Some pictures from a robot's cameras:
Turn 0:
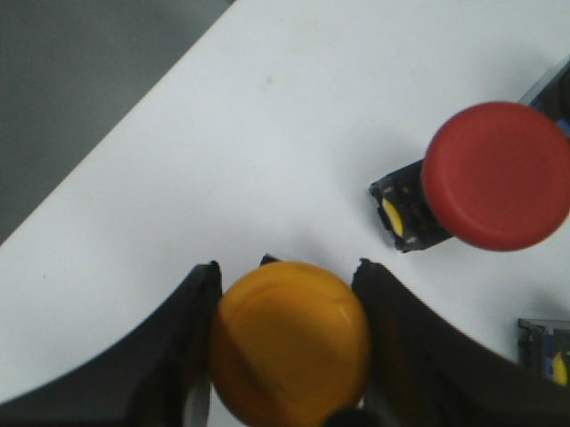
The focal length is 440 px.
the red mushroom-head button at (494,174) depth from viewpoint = 11.1 centimetres.
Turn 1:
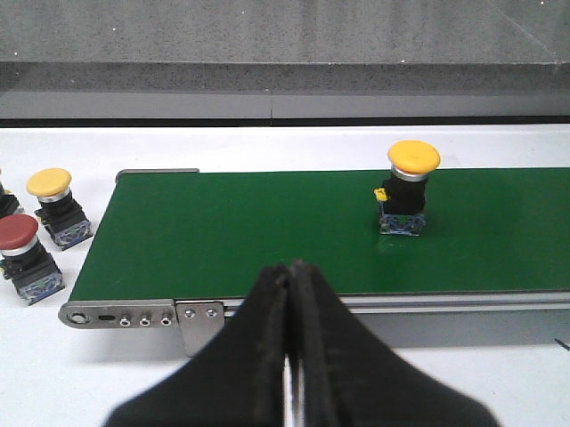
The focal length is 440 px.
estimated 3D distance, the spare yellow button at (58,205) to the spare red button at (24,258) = 6.6 centimetres.
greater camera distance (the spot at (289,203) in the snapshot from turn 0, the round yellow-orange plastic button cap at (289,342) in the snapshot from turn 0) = The spot at (289,203) in the snapshot from turn 0.
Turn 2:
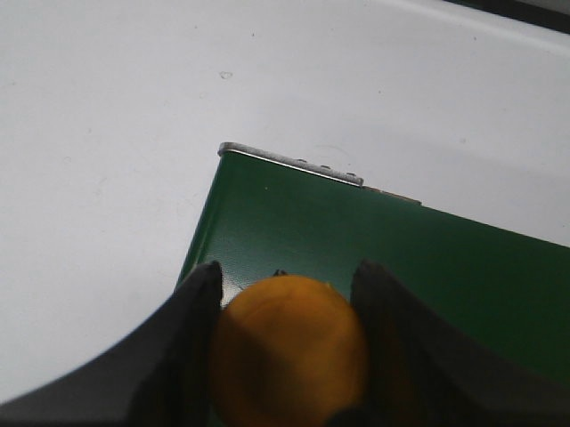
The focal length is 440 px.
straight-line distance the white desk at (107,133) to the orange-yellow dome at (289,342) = 25.6 centimetres.
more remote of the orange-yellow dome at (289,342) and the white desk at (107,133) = The white desk.
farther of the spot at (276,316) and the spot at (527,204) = The spot at (527,204).
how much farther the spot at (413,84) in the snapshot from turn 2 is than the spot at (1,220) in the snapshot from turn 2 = 4.4 centimetres.
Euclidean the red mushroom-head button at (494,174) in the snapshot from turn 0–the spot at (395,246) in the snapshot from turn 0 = 7.4 centimetres.
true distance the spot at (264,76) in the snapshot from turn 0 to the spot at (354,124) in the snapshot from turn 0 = 4.5 centimetres.
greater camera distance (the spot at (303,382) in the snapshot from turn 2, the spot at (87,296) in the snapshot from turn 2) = The spot at (87,296) in the snapshot from turn 2.
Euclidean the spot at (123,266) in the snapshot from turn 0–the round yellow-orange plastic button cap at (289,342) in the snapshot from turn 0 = 10.8 centimetres.
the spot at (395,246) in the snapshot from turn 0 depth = 18.0 centimetres.
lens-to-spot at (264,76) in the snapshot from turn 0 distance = 19.4 centimetres.
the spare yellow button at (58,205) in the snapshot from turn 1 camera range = 41.0 centimetres.
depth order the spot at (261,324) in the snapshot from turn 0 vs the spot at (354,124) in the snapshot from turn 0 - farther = The spot at (354,124) in the snapshot from turn 0.
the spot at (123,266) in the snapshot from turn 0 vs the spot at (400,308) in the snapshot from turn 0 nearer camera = The spot at (400,308) in the snapshot from turn 0.
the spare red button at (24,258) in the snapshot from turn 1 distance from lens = 35.9 centimetres.
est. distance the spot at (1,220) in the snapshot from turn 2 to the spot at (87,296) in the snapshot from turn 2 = 7.9 centimetres.
